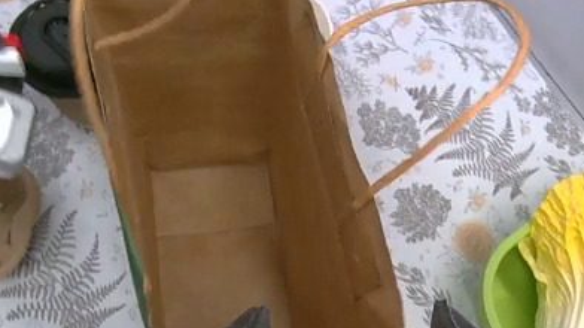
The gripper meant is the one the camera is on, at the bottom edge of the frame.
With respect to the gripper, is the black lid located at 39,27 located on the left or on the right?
Left
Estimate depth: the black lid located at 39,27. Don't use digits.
Forty-four centimetres
